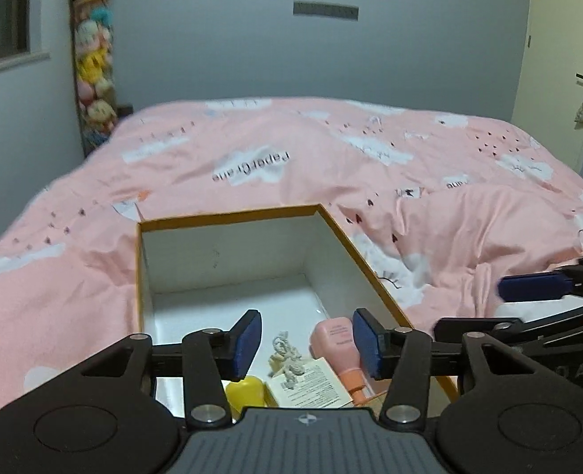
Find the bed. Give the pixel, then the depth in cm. (350, 154), 72.2 centimetres
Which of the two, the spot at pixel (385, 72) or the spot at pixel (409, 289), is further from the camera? the spot at pixel (385, 72)
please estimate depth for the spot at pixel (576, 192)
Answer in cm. 73.6 centimetres
